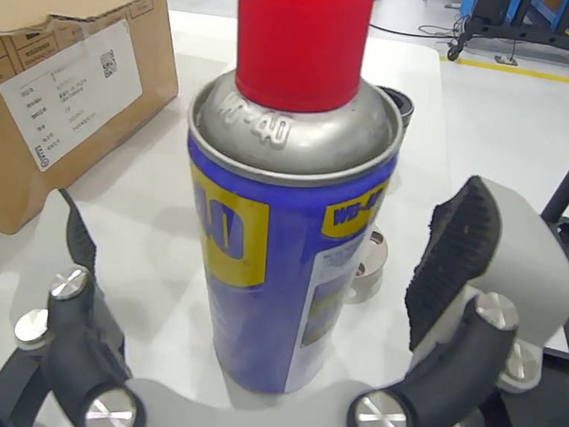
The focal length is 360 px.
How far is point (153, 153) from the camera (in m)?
0.344
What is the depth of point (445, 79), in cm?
187.6
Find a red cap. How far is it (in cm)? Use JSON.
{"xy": [302, 14], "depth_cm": 7.3}
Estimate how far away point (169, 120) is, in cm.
38.5
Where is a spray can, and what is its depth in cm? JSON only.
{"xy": [292, 144], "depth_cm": 8.9}
